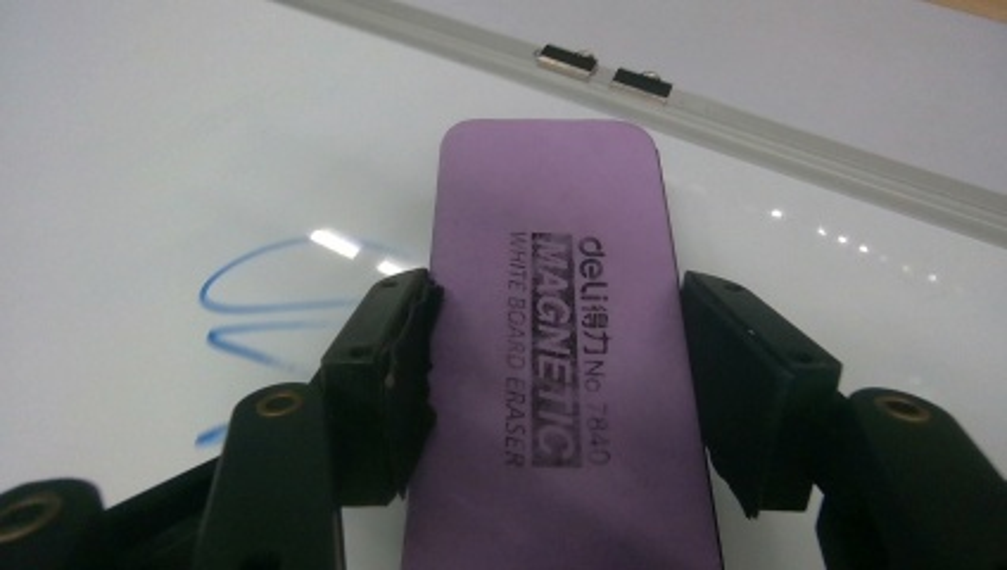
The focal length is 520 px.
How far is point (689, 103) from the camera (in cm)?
16.1
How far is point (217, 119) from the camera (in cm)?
16.0
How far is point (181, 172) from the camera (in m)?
0.151
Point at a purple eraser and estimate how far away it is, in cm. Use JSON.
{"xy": [561, 480], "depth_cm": 7.6}
